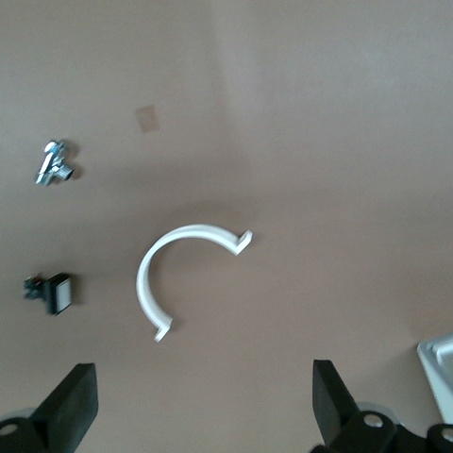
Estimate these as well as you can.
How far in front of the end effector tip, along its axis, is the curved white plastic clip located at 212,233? 309 millimetres
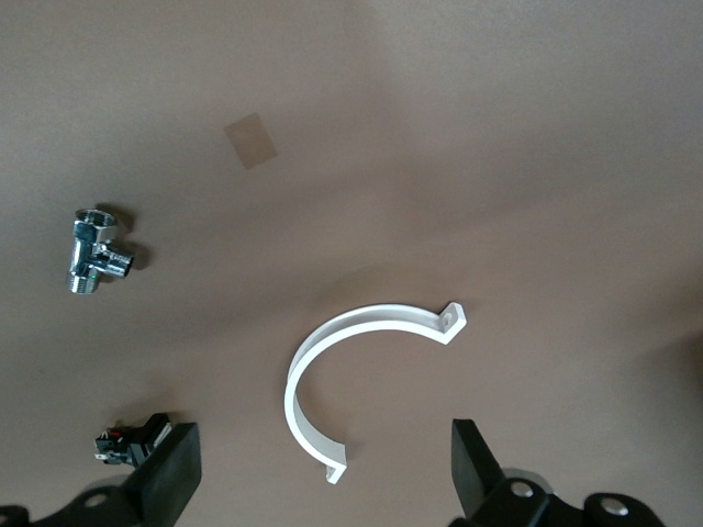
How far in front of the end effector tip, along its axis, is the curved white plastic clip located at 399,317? 159 millimetres
